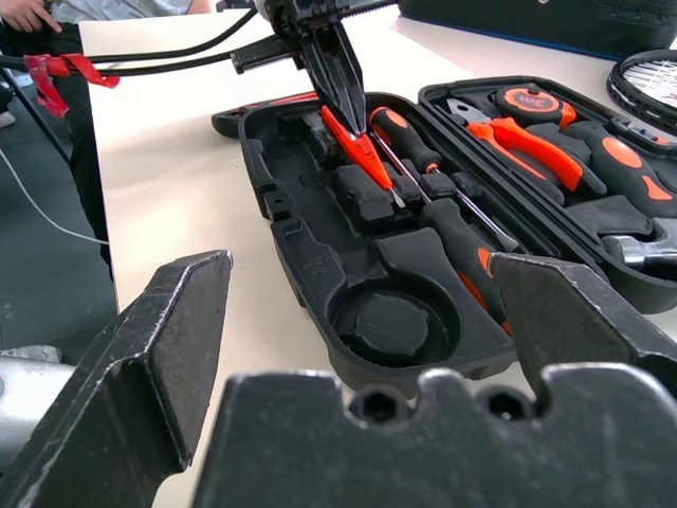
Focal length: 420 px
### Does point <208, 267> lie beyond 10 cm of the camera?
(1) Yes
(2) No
2

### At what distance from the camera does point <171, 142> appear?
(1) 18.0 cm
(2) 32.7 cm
2

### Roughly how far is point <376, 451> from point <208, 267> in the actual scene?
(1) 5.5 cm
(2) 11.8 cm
1

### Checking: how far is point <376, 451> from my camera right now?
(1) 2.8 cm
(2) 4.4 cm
2

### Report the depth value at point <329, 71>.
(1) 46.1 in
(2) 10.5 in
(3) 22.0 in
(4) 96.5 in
2

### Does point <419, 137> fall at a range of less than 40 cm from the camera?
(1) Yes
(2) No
1

